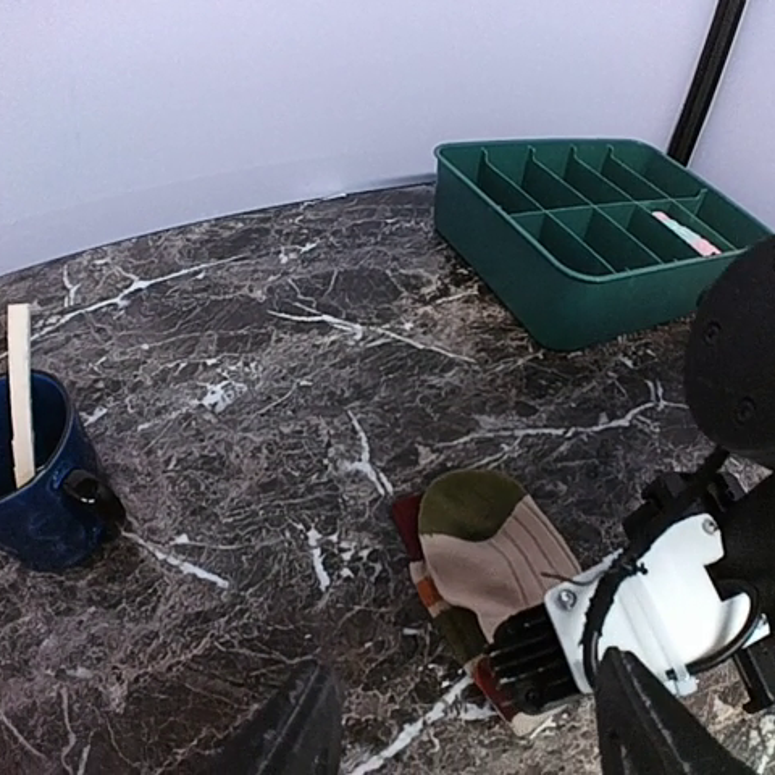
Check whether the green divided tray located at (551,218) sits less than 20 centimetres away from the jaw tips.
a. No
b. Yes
a.
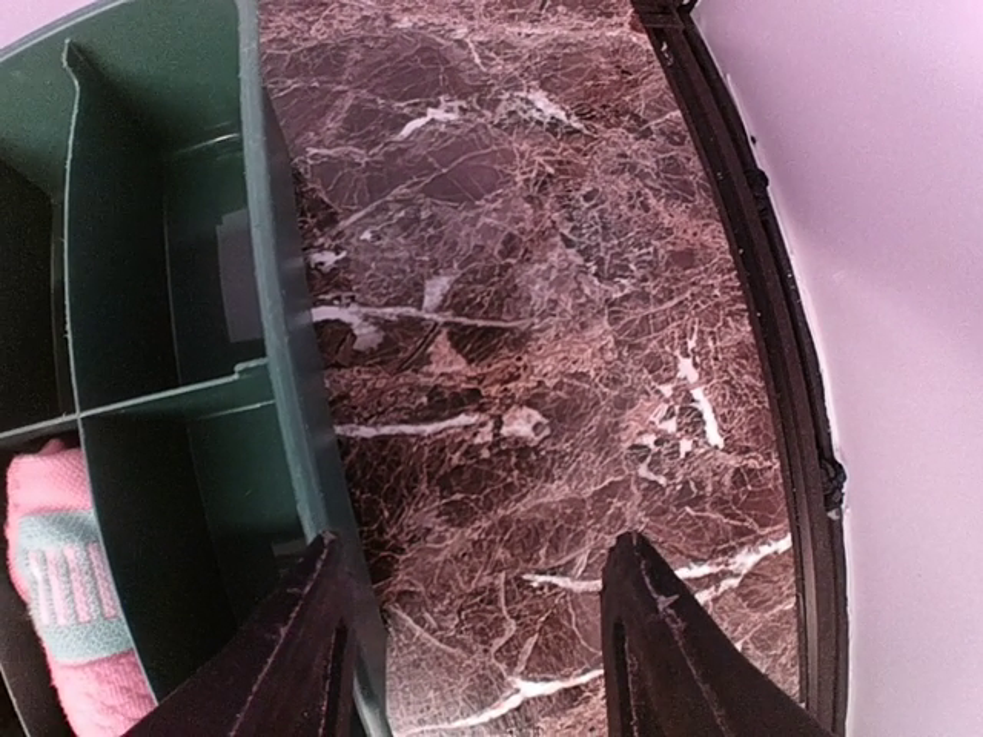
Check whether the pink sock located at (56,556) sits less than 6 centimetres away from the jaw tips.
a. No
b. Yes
a.
